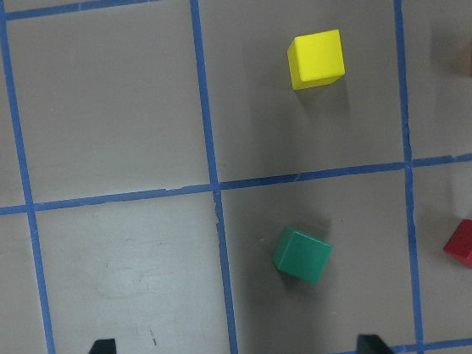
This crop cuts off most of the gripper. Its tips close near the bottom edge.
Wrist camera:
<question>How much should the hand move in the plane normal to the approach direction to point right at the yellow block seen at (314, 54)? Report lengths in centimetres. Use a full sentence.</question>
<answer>The sideways and vertical offset from the gripper's axis to the yellow block seen at (314, 54) is 11.0cm to the right and 19.2cm up.</answer>
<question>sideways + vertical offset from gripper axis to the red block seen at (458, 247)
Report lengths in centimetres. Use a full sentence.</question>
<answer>The alignment correction needed for the red block seen at (458, 247) in the gripper frame is 29.8cm to the right and 3.1cm down.</answer>
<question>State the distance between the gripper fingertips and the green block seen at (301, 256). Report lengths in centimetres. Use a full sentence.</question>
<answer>The separation between the fingertips and the green block seen at (301, 256) measures 31.5cm.</answer>
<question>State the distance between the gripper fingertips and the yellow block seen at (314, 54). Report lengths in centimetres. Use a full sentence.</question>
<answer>The separation between the fingertips and the yellow block seen at (314, 54) measures 37.4cm.</answer>
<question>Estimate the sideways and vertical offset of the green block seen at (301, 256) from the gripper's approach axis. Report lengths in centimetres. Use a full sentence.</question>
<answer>The alignment correction needed for the green block seen at (301, 256) in the gripper's own frame is 10.0cm to the right and 3.6cm down.</answer>
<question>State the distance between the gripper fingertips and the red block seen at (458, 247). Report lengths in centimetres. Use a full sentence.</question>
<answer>The separation between the fingertips and the red block seen at (458, 247) measures 43.9cm.</answer>
